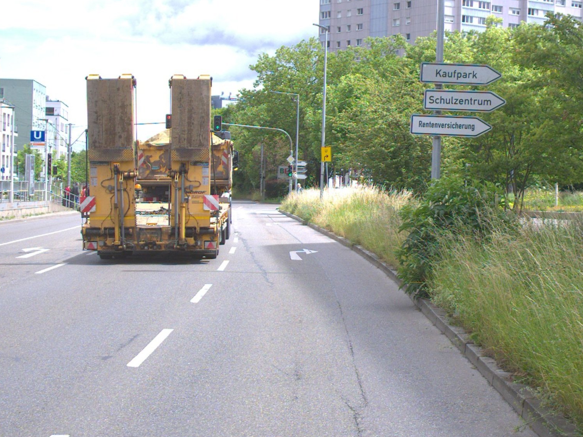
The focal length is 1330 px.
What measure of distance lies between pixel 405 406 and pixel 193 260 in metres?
16.5

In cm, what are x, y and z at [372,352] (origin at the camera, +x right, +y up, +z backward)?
(76, -125, -1248)

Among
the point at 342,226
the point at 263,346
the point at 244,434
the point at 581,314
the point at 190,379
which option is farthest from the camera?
the point at 342,226

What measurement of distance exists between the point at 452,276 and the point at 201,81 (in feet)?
35.5

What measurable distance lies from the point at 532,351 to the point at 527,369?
0.81 feet

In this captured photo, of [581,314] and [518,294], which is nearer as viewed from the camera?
[581,314]

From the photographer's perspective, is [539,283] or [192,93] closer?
[539,283]

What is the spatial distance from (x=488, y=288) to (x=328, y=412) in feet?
9.71

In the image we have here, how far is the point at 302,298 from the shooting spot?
17.9 meters

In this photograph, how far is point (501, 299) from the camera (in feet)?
37.6

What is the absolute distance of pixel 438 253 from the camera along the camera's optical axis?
1614 centimetres

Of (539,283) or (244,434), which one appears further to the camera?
(539,283)

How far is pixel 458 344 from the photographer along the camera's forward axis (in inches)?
507

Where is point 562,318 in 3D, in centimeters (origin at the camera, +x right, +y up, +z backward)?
(188, -69, -921)

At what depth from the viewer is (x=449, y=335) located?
44.9ft

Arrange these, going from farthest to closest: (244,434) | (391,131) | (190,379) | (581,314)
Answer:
(391,131), (190,379), (581,314), (244,434)

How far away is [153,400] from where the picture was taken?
379 inches

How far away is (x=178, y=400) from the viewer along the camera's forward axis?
9626 mm

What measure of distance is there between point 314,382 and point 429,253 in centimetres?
619

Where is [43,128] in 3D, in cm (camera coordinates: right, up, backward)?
(-1223, 445, -6580)

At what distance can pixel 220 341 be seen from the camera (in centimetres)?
1336

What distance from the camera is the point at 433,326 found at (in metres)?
14.6

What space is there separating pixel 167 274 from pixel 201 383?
38.8 feet
